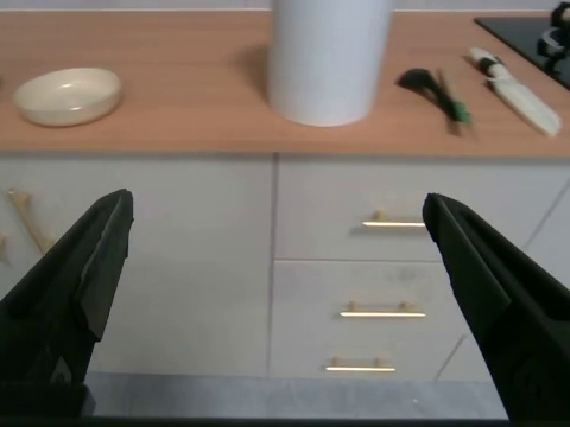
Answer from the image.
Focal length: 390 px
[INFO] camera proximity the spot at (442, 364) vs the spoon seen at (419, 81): the spoon seen at (419, 81)
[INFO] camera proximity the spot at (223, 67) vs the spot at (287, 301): the spot at (223, 67)
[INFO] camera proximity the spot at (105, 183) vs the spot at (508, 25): the spot at (105, 183)
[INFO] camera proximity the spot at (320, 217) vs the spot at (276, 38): the spot at (276, 38)
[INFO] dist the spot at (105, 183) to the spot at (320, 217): 31.7 cm
